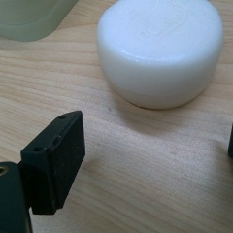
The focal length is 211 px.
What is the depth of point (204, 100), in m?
0.12
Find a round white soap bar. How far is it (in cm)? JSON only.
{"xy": [159, 50], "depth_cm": 9.4}
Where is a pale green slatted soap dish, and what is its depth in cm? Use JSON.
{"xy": [2, 15], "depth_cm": 13.7}
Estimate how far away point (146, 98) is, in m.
0.10
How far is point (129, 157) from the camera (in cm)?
10.8
